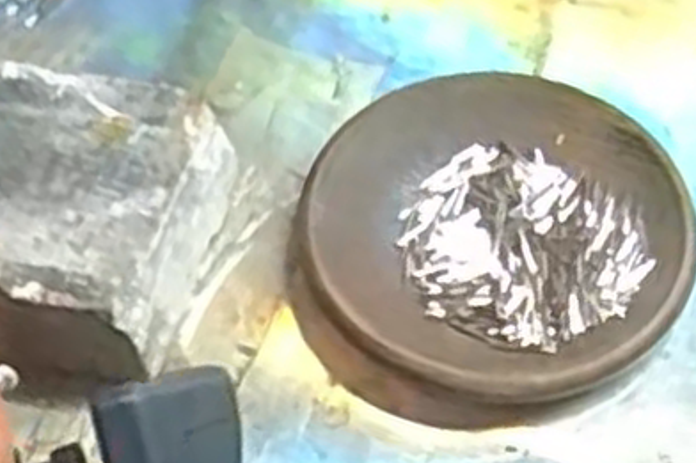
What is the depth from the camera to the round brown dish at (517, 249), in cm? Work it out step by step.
Opposite edges: (288, 249), (695, 249)
Actual size parallel to the image plane ≈ 12.2 cm
Size in the image = 695 - 288 = 407 px
Focal length ≈ 1230 px
Depth = focal length · actual size / size in the image = 1230 · 12.2 / 407 = 36.9 cm
